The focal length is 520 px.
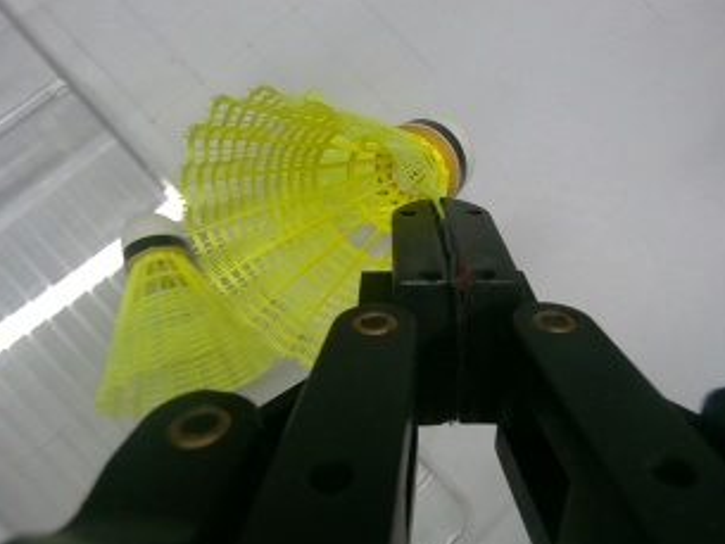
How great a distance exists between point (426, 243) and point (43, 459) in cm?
21.5

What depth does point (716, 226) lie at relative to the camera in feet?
0.84

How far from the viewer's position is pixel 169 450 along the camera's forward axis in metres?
0.06

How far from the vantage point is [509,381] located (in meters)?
0.08

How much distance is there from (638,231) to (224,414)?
252 mm

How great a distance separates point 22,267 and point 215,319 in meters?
0.10

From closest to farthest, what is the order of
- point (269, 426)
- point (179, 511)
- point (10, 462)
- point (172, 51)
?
point (179, 511) → point (269, 426) → point (10, 462) → point (172, 51)

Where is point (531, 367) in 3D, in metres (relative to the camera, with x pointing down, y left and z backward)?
(0.013, -0.024, -0.070)

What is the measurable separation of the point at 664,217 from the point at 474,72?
0.410ft

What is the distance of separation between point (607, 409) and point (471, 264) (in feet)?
0.12

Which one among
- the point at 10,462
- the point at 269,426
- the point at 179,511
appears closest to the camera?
the point at 179,511

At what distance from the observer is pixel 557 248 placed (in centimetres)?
25.2

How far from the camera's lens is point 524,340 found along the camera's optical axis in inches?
2.89

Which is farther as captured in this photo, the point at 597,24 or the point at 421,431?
the point at 597,24

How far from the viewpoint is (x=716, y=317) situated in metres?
0.25

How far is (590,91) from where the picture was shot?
10.34 inches

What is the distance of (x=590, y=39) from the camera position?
26.6cm

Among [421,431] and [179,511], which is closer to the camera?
[179,511]

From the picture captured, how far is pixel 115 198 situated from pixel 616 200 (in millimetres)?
245

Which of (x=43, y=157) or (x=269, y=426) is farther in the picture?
(x=43, y=157)

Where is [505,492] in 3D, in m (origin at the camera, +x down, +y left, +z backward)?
(0.104, -0.067, -0.236)

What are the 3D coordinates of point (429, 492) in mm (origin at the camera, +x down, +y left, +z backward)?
(102, -31, -235)

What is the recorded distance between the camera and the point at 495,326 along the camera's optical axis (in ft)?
0.28
